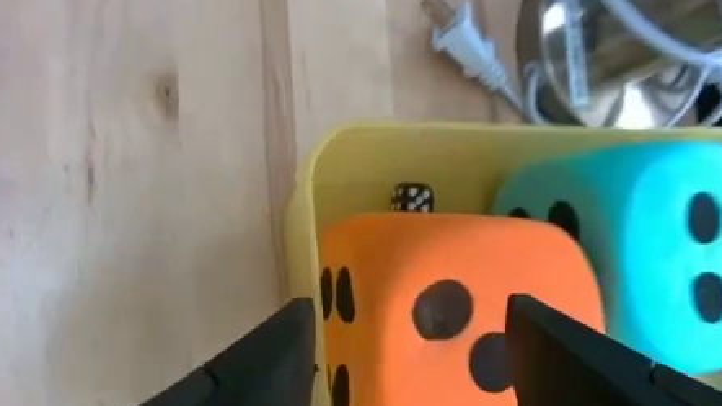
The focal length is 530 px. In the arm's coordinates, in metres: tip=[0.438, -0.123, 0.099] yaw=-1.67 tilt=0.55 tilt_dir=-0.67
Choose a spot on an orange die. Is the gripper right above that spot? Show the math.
Orange die: at (440, 356)
Going straight down, the gripper lands at: (366, 319)
Gap right in the image ≈ 0.020 m
Gap up in the image ≈ -0.010 m
Image right, in the arm's axes = (cos(yaw), sin(yaw)) = (cos(-1.67), sin(-1.67)) = (-0.099, -0.995)
Image up, in the arm's axes = (-sin(yaw), cos(yaw)) = (0.995, -0.099)
Move = gap right × image right + gap up × image up = 0.020 × (-0.099, -0.995) + (-0.010) × (0.995, -0.099) = (-0.012, -0.019) m
New position = tip + move = (0.438, -0.123) + (-0.012, -0.019) = (0.426, -0.142) m
Distance to move = √((-0.012)² + (-0.019)²) = 0.022 m
Lined up (within 0.02 m)? 0.022 ≥ 0.02, so no
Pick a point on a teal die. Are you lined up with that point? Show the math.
Teal die: at (652, 256)
Going straight down, the gripper lands at: (366, 319)
Gap right in the image ≈ 0.097 m
Gap up in the image ≈ 0.019 m
Image right, in the arm's axes = (cos(yaw), sin(yaw)) = (cos(-1.67), sin(-1.67)) = (-0.099, -0.995)
Image up, in the arm's axes = (-sin(yaw), cos(yaw)) = (0.995, -0.099)
Move = gap right × image right + gap up × image up = 0.097 × (-0.099, -0.995) + 0.019 × (0.995, -0.099) = (0.009, -0.098) m
New position = tip + move = (0.438, -0.123) + (0.009, -0.098) = (0.447, -0.221) m
Distance to move = √(0.009² + (-0.098)²) = 0.098 m
Lined up (within 0.02 m)? 0.098 ≥ 0.02, so no
